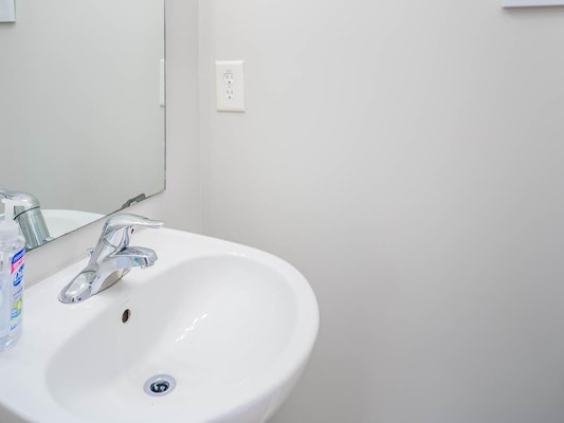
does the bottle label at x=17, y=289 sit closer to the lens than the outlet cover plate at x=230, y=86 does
yep
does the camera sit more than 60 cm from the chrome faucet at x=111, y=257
yep
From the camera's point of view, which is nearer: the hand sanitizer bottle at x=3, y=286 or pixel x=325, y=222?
hand sanitizer bottle at x=3, y=286
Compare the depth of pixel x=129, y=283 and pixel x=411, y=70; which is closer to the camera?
pixel x=129, y=283
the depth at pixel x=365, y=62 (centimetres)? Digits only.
116.7
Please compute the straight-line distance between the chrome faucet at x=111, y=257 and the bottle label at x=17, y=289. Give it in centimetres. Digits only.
16.7
